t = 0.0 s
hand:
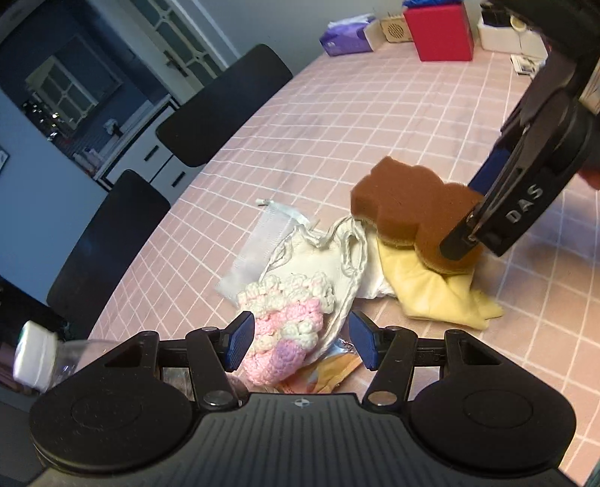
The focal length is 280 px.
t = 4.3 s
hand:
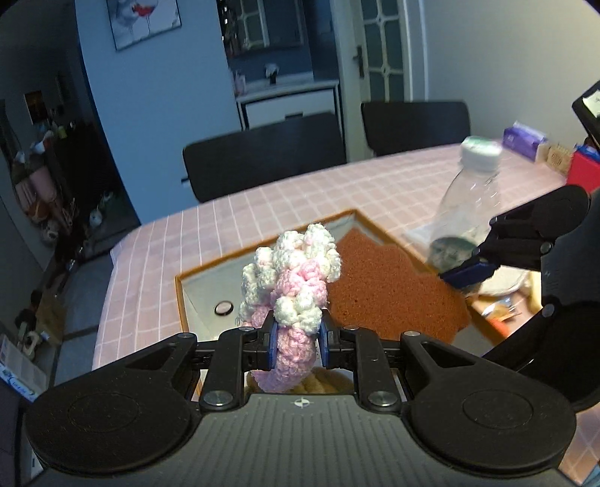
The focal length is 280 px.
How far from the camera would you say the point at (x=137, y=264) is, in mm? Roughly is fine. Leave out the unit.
465
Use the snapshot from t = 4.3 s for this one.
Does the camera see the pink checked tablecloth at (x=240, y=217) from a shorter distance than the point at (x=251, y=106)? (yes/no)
yes
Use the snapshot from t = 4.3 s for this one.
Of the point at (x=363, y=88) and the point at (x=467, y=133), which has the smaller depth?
point at (x=467, y=133)
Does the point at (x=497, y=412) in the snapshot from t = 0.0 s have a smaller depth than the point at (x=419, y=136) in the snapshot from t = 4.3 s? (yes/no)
yes
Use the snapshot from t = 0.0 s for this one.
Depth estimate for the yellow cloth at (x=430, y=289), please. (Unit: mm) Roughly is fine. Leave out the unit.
201
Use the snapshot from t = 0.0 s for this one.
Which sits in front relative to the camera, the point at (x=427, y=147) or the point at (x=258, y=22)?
point at (x=427, y=147)
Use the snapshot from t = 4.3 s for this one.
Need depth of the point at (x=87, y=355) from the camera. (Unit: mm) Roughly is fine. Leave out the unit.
1150
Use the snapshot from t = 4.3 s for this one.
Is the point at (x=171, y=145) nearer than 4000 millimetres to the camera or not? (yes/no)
yes
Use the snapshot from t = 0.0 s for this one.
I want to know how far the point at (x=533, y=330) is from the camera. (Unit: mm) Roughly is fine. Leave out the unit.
166
